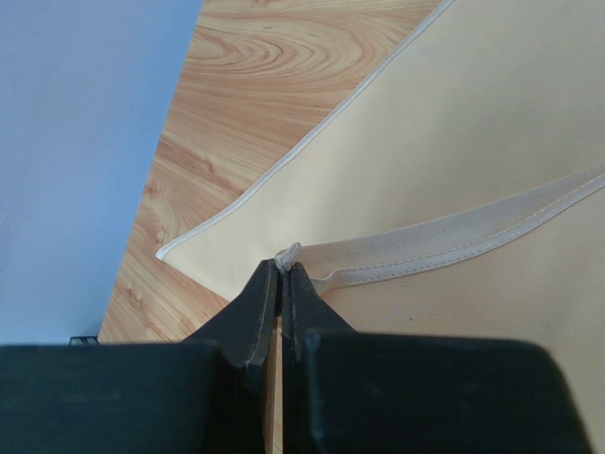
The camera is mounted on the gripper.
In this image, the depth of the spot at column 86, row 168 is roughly 17.5 inches.
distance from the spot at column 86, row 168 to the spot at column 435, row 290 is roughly 15.6 inches
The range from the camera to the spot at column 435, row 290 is 9.2 inches.
